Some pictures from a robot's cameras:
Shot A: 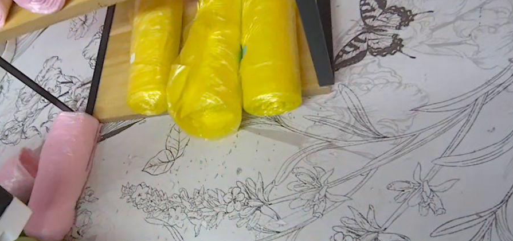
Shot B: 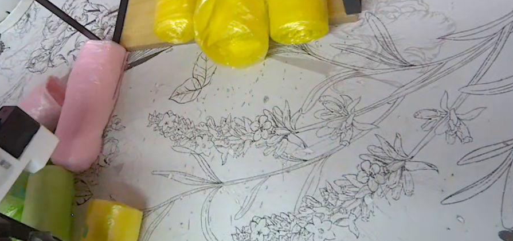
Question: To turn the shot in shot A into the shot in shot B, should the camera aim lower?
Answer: yes

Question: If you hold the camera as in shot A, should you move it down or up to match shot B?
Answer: down

